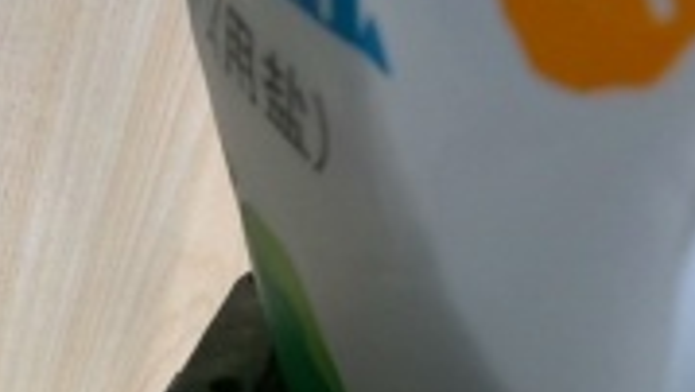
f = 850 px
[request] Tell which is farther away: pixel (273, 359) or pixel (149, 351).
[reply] pixel (149, 351)
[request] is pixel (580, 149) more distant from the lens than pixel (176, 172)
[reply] no
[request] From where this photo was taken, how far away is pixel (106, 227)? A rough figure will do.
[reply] 23 centimetres
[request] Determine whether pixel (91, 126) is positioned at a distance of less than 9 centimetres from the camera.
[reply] no
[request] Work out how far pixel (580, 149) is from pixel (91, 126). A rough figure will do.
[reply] 18 centimetres
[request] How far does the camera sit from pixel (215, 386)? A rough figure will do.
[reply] 8 centimetres
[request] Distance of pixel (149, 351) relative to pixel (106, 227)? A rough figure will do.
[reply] 5 centimetres
